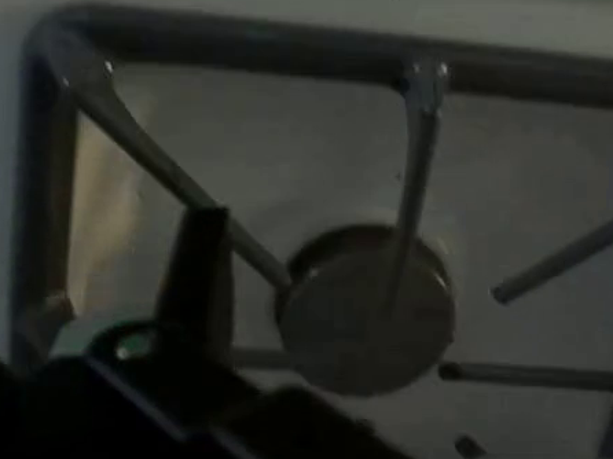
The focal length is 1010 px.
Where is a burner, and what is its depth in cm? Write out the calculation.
Pixel: (363, 342)
Edges: (282, 336), (447, 284)
Size in the image = sqrt((447 - 282)^2 + (336 - 284)^2) = 173 px
Physical size: about 6.7 cm
Distance = focal length * physical size / size in the image = 1010 * 6.7 / 173 = 39.1 cm
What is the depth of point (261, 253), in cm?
37.8
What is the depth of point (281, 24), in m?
0.34
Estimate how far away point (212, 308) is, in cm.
12.8
